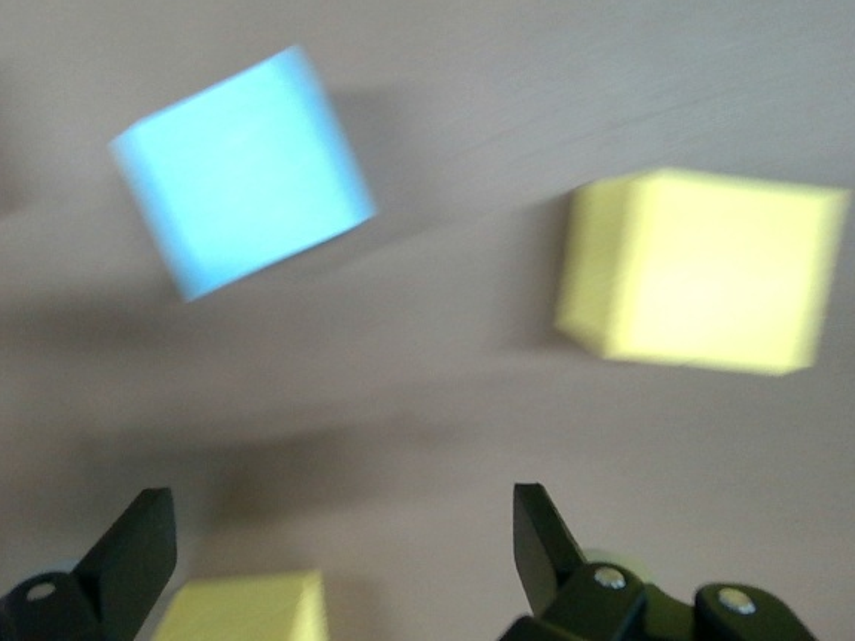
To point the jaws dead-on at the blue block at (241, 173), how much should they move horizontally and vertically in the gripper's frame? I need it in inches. left by 1.4 in, up by 3.7 in
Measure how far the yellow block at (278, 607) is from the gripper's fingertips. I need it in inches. roughly 4.3 in
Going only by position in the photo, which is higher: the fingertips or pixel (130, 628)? the fingertips
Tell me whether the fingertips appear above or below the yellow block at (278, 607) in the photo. above
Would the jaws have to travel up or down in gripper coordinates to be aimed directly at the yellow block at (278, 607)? down
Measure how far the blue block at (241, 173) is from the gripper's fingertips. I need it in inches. roughly 4.1 in
